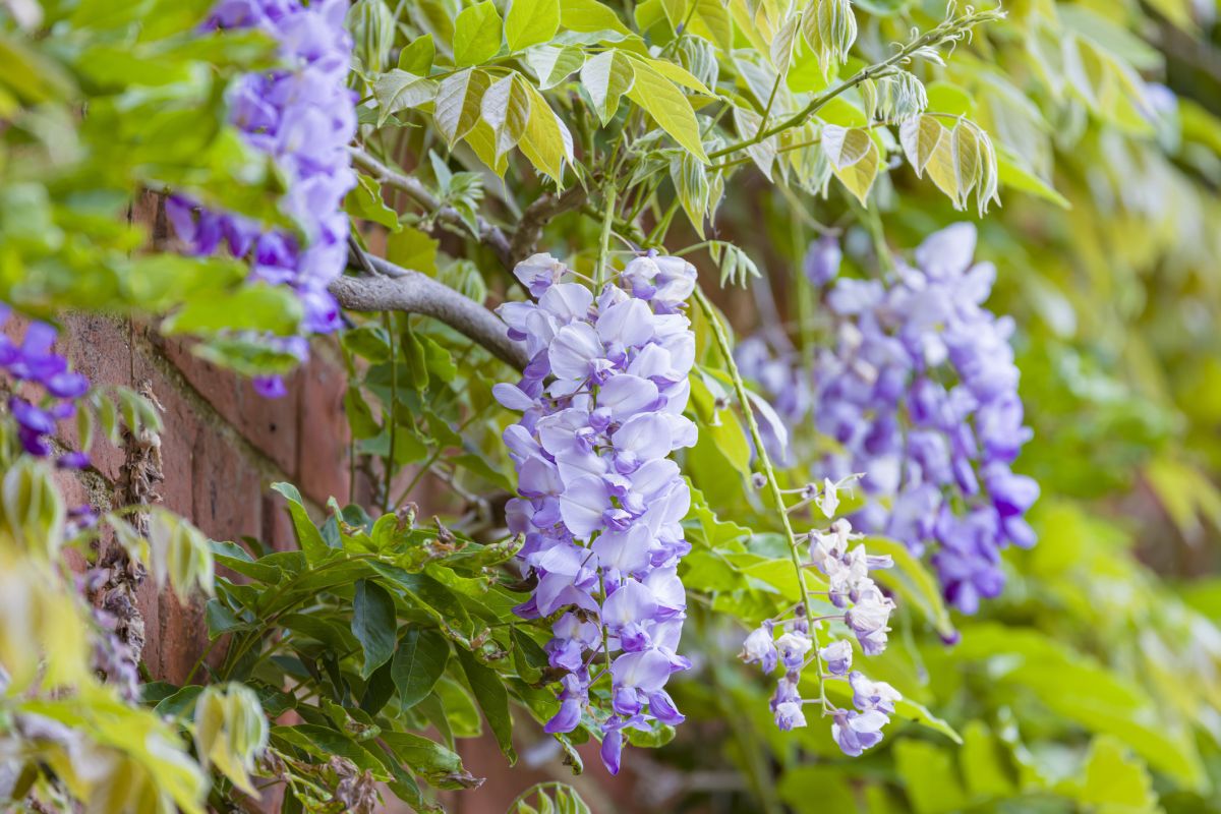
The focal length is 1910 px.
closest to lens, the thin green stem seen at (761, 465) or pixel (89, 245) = Pixel (89, 245).
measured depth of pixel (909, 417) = 110.9 centimetres.
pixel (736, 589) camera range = 86.7 centimetres.
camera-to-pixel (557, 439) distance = 70.1 centimetres.
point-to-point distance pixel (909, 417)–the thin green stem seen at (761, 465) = 31.6 centimetres.
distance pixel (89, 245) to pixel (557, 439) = 20.9 centimetres.
